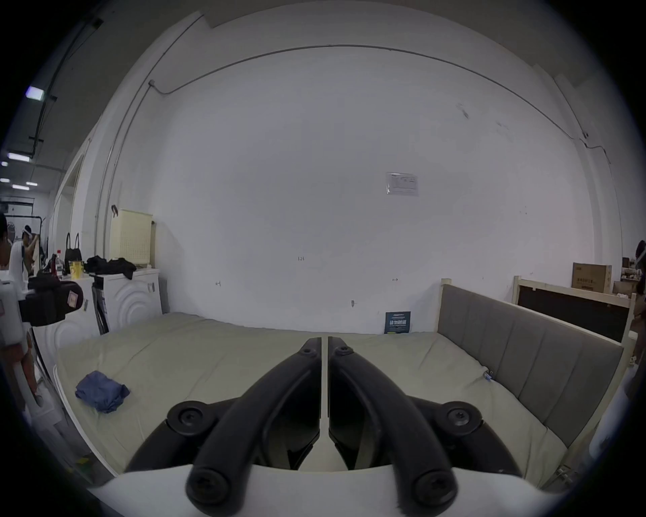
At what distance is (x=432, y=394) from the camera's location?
48.7 cm

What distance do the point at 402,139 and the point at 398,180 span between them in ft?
1.149

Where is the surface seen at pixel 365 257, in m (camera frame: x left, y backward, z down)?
(-0.270, -1.200, -0.007)

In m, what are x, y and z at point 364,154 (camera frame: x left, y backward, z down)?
(-0.288, -1.180, -0.719)

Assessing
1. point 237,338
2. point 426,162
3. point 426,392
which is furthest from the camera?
point 426,162

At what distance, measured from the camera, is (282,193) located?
1235 millimetres

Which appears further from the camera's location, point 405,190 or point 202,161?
point 202,161

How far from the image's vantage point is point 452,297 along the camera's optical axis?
3.037ft

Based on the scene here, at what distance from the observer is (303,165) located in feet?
3.995

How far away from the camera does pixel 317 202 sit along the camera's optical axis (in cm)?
121.6

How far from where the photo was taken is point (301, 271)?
1235mm

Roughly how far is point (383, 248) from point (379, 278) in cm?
19.5

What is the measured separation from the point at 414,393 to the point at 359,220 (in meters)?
0.999

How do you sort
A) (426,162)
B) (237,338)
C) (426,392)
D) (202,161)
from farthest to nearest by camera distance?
(202,161)
(426,162)
(237,338)
(426,392)

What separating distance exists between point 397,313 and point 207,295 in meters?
1.412

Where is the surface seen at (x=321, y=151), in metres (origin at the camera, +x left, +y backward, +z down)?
(0.015, -1.204, -0.753)

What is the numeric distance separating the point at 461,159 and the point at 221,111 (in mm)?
2123

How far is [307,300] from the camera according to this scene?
1.234 metres

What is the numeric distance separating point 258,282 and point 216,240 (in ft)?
1.518

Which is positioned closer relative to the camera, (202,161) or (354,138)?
(354,138)

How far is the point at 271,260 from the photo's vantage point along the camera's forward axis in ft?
4.104

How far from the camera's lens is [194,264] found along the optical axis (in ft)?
4.310

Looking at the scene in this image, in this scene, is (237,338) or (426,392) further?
(237,338)
